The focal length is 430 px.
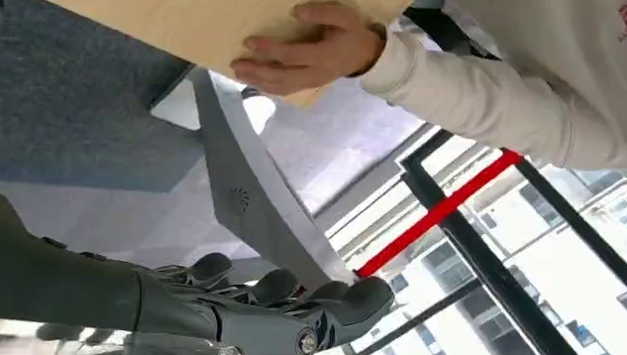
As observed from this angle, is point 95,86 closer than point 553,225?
Yes

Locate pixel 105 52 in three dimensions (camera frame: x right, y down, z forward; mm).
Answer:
(-632, -381, 1248)

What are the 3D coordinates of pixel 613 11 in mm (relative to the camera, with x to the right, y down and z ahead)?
(496, -276, 757)

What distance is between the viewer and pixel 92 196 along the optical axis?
5.952ft

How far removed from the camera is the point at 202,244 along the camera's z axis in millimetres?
2997

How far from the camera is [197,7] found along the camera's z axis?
1.271 ft

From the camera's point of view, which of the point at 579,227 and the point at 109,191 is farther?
the point at 579,227

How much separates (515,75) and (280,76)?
444 millimetres

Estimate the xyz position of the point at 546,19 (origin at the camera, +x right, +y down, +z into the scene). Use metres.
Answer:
(0.396, -0.271, 0.769)

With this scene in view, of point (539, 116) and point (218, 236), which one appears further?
point (218, 236)

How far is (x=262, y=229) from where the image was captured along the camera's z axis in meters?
1.303

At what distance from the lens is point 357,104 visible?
2.523 meters

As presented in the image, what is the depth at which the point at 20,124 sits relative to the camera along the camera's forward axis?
4.209 ft

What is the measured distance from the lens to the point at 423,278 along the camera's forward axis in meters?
3.757

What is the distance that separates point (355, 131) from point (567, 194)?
5.295 feet

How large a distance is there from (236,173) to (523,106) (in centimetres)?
88.4

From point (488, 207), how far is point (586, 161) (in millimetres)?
2806

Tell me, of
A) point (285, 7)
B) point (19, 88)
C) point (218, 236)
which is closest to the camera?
point (285, 7)

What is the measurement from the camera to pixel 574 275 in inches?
122.51

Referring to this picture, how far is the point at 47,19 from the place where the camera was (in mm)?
1061

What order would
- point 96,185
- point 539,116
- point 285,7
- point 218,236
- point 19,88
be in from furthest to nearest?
point 218,236 > point 96,185 > point 19,88 > point 539,116 > point 285,7

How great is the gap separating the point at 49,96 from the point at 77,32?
0.829 feet

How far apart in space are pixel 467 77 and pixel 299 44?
1.014 feet
